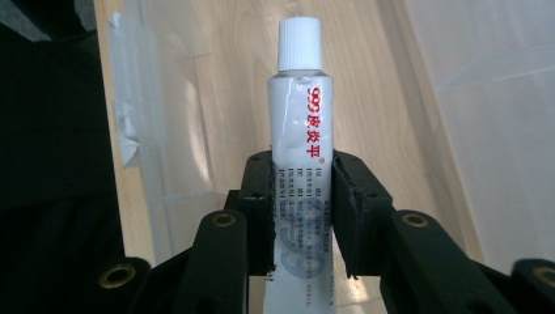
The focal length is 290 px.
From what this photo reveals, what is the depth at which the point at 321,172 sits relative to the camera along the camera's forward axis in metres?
0.094

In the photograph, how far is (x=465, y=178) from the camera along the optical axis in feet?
0.714

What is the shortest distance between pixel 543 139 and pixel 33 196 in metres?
0.389

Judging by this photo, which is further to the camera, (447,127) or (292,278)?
(447,127)

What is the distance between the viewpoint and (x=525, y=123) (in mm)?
224

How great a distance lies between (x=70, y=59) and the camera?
0.886ft

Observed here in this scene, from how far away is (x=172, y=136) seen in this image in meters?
0.223

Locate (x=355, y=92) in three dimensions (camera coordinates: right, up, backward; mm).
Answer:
(63, 52, -229)

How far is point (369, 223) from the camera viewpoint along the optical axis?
7.5cm

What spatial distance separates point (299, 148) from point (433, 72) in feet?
0.639

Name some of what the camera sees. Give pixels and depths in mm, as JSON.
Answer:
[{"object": "white tube", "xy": [300, 131], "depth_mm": 92}]

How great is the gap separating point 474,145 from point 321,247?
19.3 centimetres

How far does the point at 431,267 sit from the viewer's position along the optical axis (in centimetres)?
5.6

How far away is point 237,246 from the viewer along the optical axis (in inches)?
2.49

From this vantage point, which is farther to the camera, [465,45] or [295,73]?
[465,45]

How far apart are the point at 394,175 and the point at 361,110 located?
2.24 inches

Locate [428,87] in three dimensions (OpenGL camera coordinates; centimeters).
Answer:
(12.3, 5.6, -22.9)
